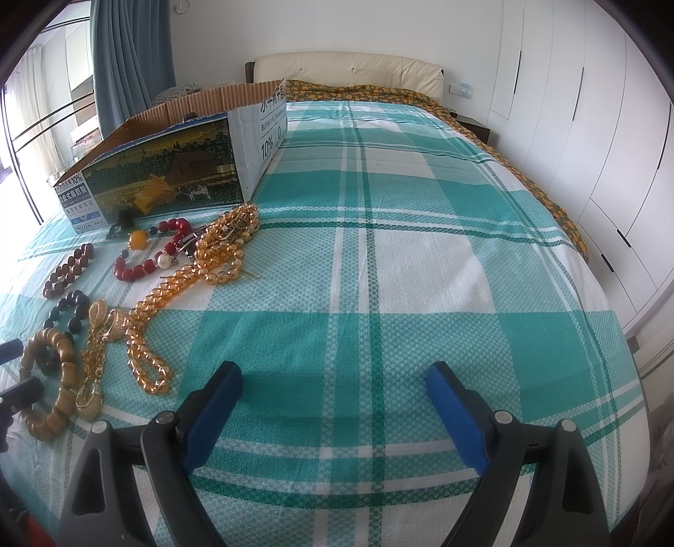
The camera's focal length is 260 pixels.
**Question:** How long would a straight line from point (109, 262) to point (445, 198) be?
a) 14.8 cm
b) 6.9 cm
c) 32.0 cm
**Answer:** c

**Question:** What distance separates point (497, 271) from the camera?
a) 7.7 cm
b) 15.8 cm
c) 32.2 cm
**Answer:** b

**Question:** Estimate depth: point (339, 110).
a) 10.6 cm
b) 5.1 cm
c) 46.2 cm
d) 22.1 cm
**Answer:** c

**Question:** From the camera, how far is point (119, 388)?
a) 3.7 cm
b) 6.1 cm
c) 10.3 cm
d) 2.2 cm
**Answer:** c

